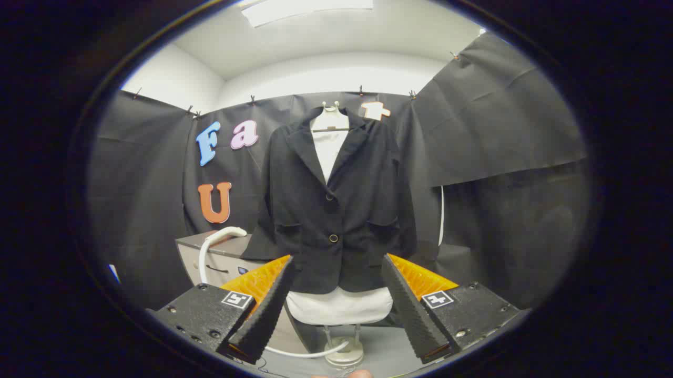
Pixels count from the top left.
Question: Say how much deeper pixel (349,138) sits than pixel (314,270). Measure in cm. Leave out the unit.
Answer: 6.9

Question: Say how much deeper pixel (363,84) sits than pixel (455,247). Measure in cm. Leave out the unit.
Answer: 24.7

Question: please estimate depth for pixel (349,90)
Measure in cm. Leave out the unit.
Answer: 99.1

